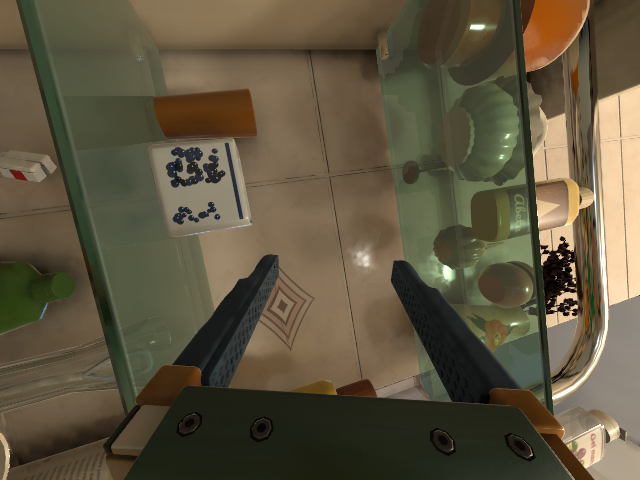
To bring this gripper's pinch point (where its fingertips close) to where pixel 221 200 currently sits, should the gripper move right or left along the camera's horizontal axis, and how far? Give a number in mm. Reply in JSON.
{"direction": "left", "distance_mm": 95}

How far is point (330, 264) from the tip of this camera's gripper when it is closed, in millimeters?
165

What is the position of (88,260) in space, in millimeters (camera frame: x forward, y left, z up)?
(111, 111, -10)

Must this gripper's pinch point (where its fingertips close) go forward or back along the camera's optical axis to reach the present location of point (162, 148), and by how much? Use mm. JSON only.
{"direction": "forward", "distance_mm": 20}

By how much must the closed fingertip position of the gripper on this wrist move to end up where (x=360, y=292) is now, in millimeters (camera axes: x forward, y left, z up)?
(177, -49, -58)

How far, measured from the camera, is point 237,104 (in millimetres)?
233

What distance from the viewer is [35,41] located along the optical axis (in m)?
0.10

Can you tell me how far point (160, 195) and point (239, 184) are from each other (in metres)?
0.06

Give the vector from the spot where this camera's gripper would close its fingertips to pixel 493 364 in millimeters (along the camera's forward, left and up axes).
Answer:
(-89, -48, -22)

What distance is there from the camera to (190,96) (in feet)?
0.75

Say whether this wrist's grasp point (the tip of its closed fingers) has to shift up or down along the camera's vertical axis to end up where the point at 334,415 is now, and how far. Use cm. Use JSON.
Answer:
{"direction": "down", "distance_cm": 1.8}

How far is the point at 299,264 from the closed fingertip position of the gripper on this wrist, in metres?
0.16

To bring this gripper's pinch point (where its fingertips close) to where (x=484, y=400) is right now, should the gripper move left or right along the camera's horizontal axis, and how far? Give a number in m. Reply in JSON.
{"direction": "right", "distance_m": 0.038}

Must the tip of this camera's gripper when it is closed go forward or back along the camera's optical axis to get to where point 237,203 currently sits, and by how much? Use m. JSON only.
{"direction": "forward", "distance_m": 0.035}

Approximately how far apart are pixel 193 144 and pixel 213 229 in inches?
2.84

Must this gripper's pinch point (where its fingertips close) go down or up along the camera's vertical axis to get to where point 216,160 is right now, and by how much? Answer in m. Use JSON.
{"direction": "up", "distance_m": 0.088}

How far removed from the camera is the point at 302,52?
12.09 inches

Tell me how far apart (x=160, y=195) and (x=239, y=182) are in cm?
6.3

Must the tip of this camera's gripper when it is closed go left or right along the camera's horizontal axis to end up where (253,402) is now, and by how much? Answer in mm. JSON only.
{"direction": "left", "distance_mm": 26}

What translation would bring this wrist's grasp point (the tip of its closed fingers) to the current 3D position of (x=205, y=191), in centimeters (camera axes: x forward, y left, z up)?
(2.9, 10.8, 6.1)
